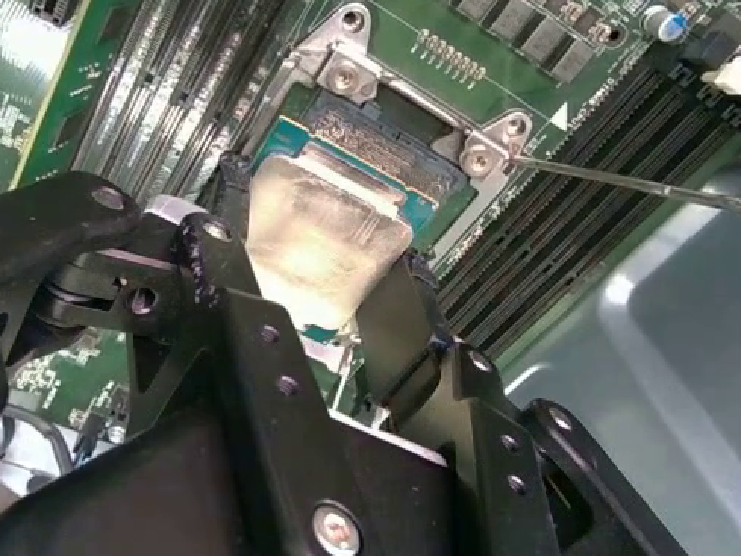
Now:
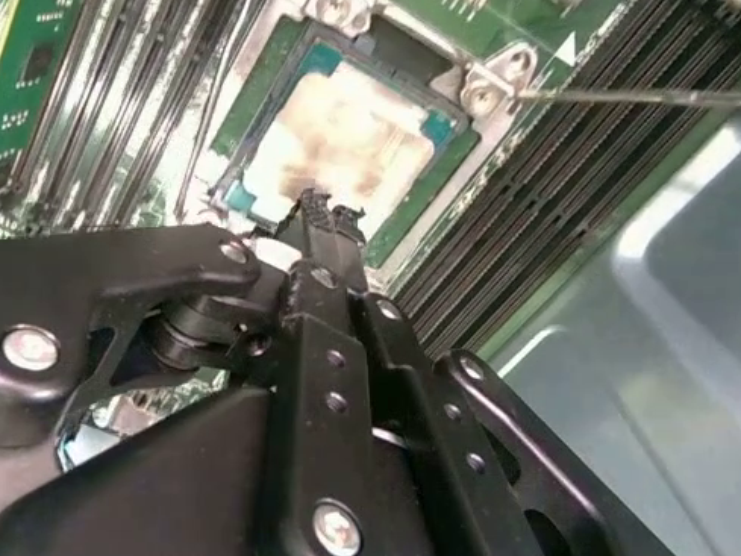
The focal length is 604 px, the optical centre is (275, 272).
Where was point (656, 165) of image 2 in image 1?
[642, 220]
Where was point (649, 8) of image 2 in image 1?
[636, 84]
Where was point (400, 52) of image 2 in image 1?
[404, 117]
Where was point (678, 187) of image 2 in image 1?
[661, 240]
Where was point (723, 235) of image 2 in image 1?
[700, 291]
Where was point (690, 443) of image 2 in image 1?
[659, 487]
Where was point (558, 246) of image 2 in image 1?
[548, 290]
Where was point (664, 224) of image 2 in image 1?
[647, 275]
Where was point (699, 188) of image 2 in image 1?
[680, 243]
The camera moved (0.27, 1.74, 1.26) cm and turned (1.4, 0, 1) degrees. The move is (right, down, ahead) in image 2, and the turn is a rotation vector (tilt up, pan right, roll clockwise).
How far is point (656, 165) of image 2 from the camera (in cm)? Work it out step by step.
Match in image 1: (642, 220)
Lens distortion: small
Corrected for the turn = (642, 220) rotated by (-1.4, 0, -1) degrees = (640, 228)
Parallax in y = 228 − 165 = 63 px
Pixels from centre = 228 − 272 = -44 px
Depth = (focal length × move down − pixels from centre × move ahead) ÷ parallax = (604 × 1.74 − (-44) × 1.26) ÷ 63 = (1050.96 − (-55.44)) ÷ 63 = 1106.4 ÷ 63 = 17.6 cm
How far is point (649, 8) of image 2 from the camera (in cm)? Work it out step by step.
Match in image 1: (636, 84)
Lens distortion: small
Corrected for the turn = (636, 84) rotated by (-1.4, 0, -1) degrees = (630, 94)
Parallax in y = 94 − 8 = 86 px
Pixels from centre = 94 − 272 = -178 px
Depth = (focal length × move down − pixels from centre × move ahead) ÷ parallax = (604 × 1.74 − (-178) × 1.26) ÷ 86 = (1050.96 − (-224.28)) ÷ 86 = 1275.24 ÷ 86 = 14.8 cm
